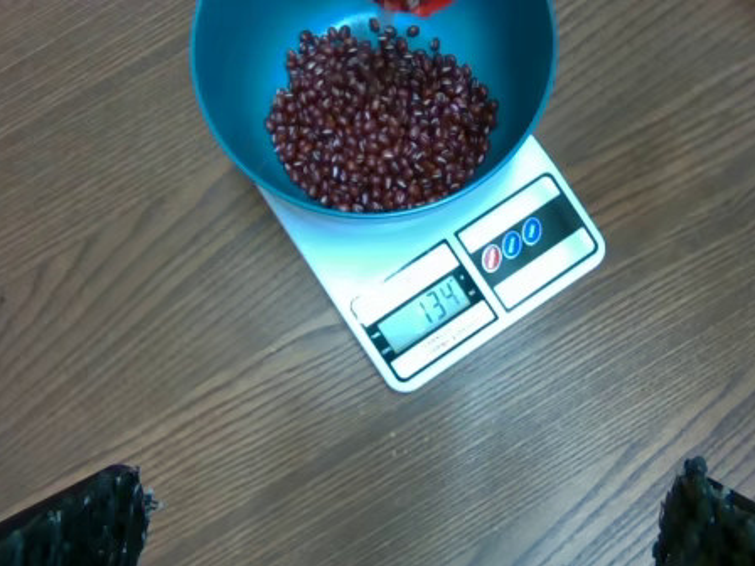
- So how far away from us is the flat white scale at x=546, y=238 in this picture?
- about 0.320 meters
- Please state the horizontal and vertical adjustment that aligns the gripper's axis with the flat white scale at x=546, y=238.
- right: 0.078 meters, down: 0.033 meters
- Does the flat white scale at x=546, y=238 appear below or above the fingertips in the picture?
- above
